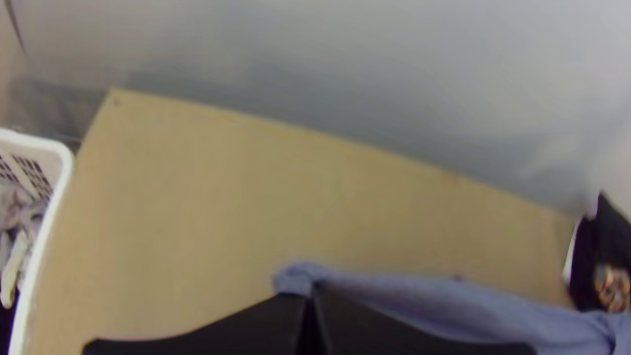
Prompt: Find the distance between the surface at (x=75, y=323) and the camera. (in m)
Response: around 0.30 m

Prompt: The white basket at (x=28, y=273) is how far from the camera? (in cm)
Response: around 29 cm

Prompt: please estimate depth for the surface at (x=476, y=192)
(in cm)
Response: around 56 cm

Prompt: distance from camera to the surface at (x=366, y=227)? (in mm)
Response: around 466 mm

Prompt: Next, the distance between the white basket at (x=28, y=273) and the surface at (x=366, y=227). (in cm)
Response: around 47 cm

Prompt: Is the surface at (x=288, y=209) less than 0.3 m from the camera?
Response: no

